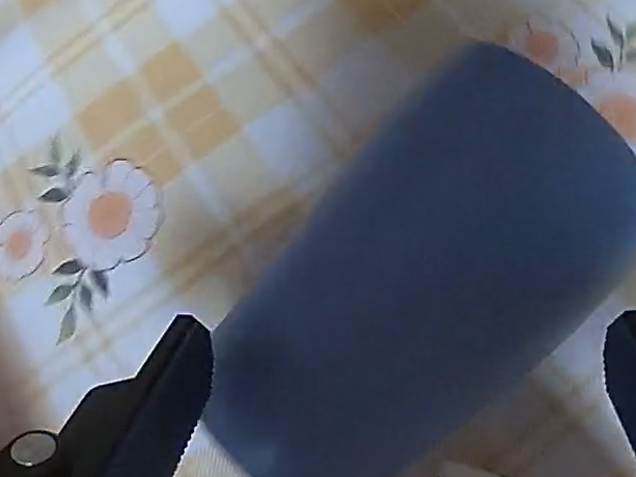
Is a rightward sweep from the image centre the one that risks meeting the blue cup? yes
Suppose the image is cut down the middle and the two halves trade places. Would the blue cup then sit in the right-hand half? no
